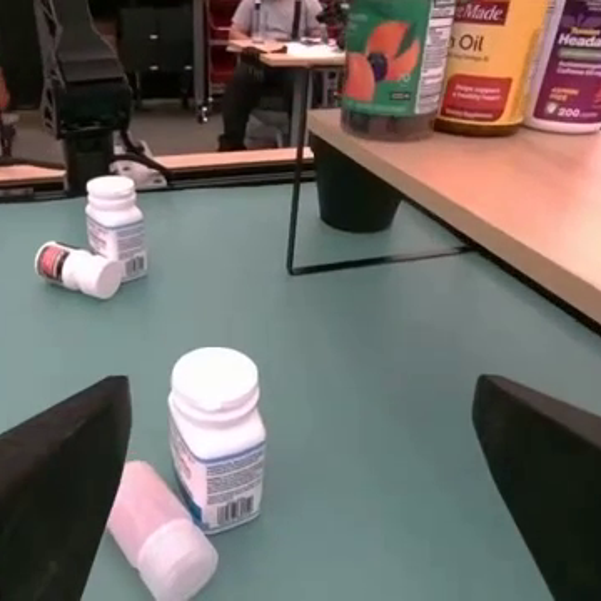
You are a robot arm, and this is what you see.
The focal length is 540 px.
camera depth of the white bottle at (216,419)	23 centimetres.
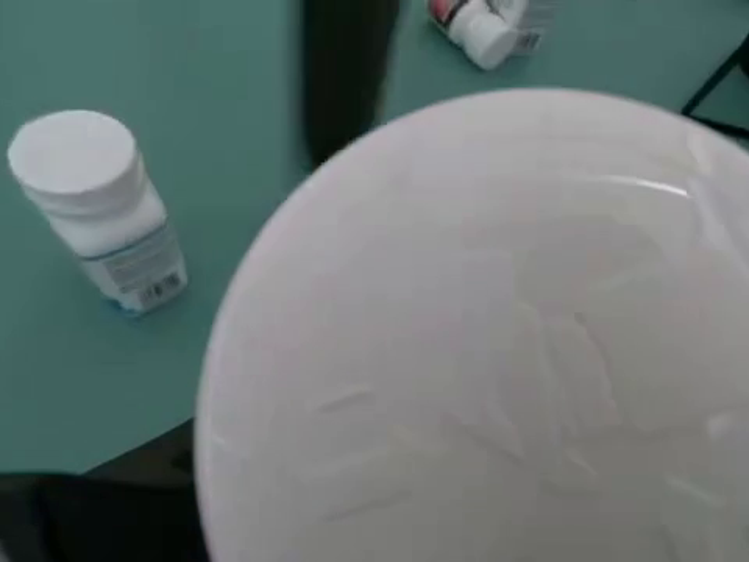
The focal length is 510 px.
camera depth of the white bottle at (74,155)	17 centimetres.
